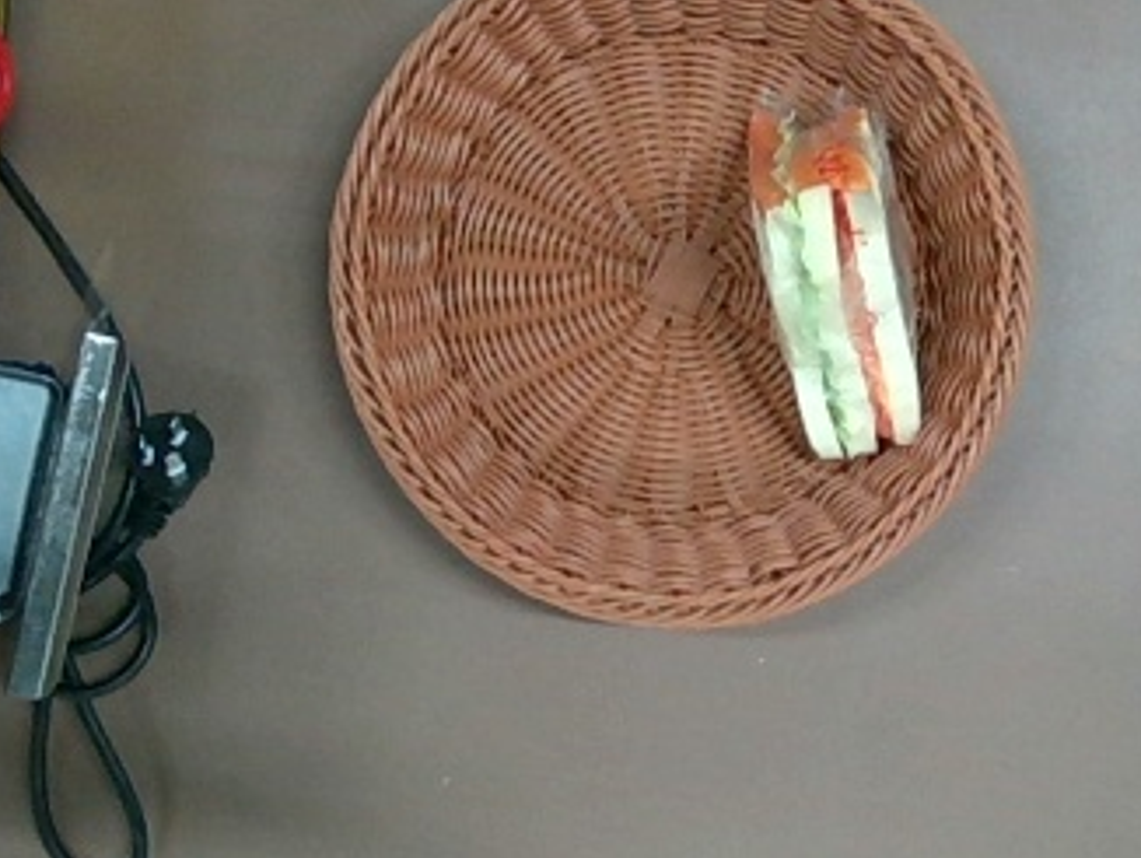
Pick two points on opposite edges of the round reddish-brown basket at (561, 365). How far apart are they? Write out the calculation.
Real size ≈ 29.1 cm
Edges: (330, 273), (1030, 273)
Size in the image = 1030 - 330 = 700 px
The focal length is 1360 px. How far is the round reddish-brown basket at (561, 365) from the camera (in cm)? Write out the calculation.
Depth = focal length * real size / size in the image = 1360 * 29.1 / 700 = 56.5 cm
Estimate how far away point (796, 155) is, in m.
0.528
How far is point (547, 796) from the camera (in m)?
0.639
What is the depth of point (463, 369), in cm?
60.3
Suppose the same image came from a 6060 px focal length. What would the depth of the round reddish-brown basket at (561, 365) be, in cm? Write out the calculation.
Depth = focal length * real size / size in the image = 6060 * 29.1 / 700 = 251.9 cm
